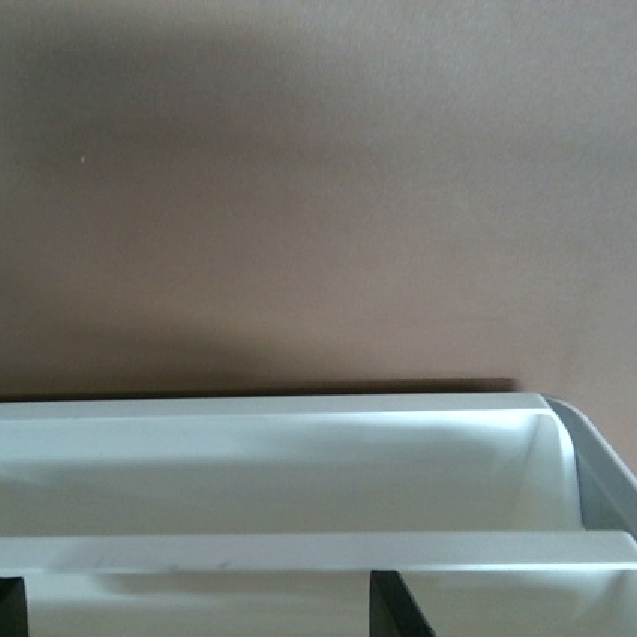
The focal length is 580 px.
How far is the pale handle lip at column 204, row 552 from the end of the gripper fingers in meters? approximately 0.013 meters
